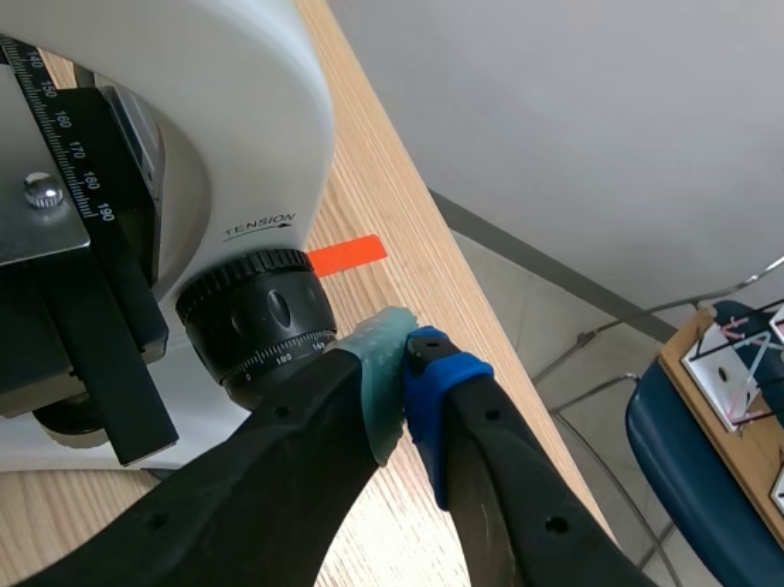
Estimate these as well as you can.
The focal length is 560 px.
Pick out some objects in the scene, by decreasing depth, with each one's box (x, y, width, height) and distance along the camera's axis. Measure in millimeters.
white plastic panel: [682, 324, 77, 107]; 999 mm
orange tape strip: [307, 235, 79, 42]; 402 mm

